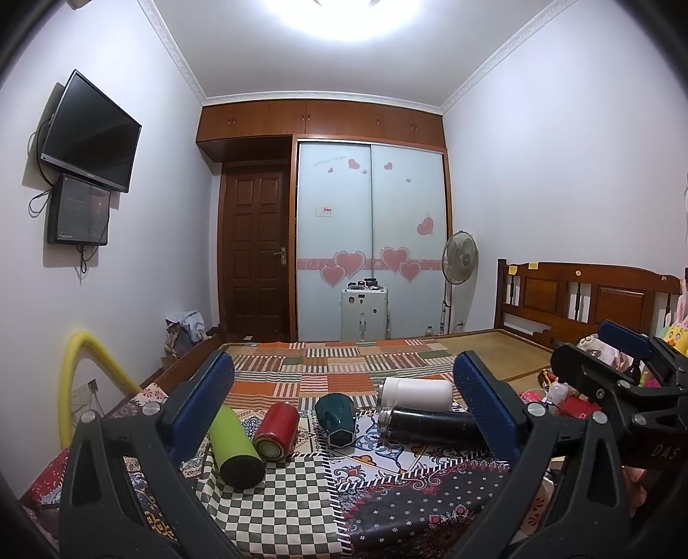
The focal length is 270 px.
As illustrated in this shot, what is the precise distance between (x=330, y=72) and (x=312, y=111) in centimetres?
46.8

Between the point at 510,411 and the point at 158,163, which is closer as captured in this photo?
the point at 510,411

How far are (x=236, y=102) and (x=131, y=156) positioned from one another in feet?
5.046

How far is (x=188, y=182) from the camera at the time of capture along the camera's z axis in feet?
6.867

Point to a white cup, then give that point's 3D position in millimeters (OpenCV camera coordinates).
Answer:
(415,394), at (130, 214, 439)

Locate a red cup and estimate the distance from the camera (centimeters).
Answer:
[275, 432], 34.2 centimeters

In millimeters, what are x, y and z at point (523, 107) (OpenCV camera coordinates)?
(1234, -1168, 1217)

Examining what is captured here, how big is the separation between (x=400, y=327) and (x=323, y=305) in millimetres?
774

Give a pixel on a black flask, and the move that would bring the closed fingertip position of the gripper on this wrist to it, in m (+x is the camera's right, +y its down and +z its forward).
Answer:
(430, 423), offset (0.139, 0.200, 0.232)

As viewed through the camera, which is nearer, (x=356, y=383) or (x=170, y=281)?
(x=356, y=383)

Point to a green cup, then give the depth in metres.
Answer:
(234, 443), 0.296 metres

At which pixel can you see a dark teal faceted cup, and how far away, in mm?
(336, 419), 390 mm

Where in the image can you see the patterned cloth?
(300, 507)

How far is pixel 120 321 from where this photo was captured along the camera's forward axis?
113.5 centimetres

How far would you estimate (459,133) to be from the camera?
6.985 feet

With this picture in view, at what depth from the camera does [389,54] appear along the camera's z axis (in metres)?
1.549

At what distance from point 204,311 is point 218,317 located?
0.275m

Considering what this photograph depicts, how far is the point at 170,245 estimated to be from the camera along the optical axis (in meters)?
1.847

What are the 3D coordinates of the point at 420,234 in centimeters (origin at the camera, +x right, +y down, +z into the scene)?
(74.0, -41.7, 248.0)

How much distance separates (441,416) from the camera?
1.204 ft

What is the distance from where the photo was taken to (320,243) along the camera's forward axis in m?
2.389

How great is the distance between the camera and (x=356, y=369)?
3.864 ft

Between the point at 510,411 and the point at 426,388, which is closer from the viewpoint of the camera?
the point at 510,411
